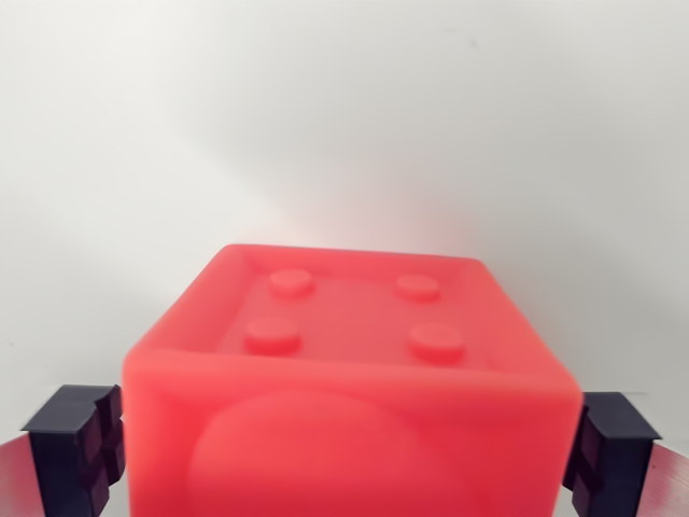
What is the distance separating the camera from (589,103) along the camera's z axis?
0.346ft

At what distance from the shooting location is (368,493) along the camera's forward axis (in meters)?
0.070

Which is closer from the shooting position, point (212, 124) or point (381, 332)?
point (381, 332)

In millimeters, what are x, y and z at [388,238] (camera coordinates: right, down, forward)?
(7, -4, 113)

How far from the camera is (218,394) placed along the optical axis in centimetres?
6.5

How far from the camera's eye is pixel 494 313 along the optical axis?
0.085 meters

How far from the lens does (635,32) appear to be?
0.334 feet

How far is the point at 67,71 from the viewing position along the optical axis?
104mm

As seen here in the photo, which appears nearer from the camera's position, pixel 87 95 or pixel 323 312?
pixel 323 312

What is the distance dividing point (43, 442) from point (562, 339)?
0.101 metres

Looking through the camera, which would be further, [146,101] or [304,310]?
[146,101]

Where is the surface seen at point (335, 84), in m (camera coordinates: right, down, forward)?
(-0.003, -0.033, 0.104)

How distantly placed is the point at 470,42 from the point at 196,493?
88 millimetres

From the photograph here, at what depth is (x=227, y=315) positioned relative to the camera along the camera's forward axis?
79 mm

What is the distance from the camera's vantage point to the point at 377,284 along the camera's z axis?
0.095m

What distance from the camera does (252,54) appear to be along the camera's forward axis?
0.337ft

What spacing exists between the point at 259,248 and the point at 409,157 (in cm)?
3.4

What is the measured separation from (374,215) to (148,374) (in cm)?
6.0

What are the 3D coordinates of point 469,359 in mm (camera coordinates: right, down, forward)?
(15, 13, 72)

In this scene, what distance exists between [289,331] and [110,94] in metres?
0.065

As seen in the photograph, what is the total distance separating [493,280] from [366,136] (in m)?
0.037
